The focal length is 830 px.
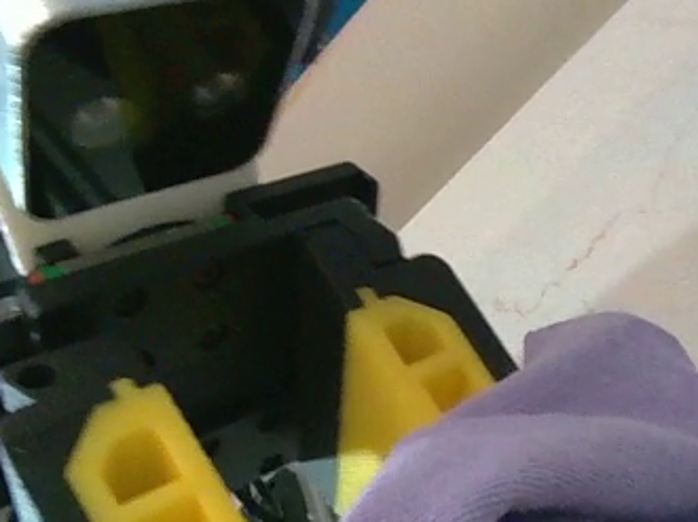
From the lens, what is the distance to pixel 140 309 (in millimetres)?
151

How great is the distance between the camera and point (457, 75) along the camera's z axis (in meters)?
0.728

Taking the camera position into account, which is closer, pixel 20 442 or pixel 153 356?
pixel 20 442

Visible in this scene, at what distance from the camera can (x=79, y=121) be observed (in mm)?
124

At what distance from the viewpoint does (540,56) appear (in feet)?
2.421

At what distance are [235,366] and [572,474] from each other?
104mm

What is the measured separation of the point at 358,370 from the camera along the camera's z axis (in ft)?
0.506

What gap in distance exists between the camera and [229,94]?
0.135m

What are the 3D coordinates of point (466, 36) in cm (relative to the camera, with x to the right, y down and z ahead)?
(9.9, -18.6, 71.5)

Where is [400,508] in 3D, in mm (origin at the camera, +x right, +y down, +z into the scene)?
(5, 22, 73)

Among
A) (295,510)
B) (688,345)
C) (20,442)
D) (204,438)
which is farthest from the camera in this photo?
(295,510)

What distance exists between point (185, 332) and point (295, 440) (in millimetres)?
47

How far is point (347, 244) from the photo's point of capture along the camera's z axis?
16.4 cm

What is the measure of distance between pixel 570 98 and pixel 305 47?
0.524 m

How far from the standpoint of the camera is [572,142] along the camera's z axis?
58.3 cm

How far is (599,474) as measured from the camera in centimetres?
8.0

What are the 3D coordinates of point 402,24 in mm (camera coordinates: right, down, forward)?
(45, -191, 699)

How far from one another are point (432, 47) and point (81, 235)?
0.596m

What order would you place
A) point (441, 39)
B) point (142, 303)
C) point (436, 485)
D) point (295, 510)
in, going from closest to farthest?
point (436, 485) → point (142, 303) → point (295, 510) → point (441, 39)

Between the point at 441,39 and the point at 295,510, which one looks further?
the point at 441,39

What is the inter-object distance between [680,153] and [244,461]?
39.2 centimetres

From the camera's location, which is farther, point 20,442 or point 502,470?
point 20,442
